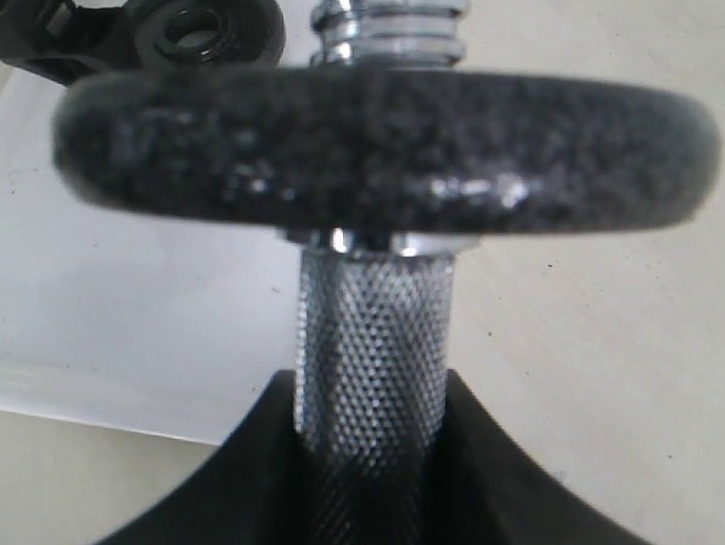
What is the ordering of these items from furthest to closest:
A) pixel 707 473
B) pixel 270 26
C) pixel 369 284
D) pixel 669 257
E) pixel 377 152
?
pixel 270 26
pixel 669 257
pixel 707 473
pixel 369 284
pixel 377 152

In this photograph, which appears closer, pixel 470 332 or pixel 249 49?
pixel 470 332

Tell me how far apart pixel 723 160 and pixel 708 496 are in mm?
141

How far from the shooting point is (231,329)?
251 mm

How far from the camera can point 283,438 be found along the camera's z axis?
3.43 inches

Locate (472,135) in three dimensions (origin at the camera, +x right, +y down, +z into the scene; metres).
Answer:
(0.011, -0.013, 0.057)

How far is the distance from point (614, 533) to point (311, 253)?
0.049m

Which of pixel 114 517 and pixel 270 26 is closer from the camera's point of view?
pixel 114 517

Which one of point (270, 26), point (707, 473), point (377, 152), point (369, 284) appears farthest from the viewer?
point (270, 26)

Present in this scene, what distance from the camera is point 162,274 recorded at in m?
0.264

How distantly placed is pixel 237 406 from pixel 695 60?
0.273 m

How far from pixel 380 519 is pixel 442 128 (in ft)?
0.191

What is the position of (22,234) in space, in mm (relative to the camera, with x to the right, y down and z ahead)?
(-156, -18, 279)

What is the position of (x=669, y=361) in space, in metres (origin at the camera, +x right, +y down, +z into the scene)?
(0.122, 0.035, 0.241)

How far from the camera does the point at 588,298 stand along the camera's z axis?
25.5 cm

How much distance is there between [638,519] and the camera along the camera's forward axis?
8.48 inches

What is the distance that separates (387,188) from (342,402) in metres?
0.039

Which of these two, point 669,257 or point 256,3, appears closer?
point 669,257

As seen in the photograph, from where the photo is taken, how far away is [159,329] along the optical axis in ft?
0.830

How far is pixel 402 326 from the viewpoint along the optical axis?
83 millimetres

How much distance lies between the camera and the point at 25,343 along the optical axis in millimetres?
255

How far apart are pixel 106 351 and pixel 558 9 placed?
28.2cm

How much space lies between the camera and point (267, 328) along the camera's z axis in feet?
0.820
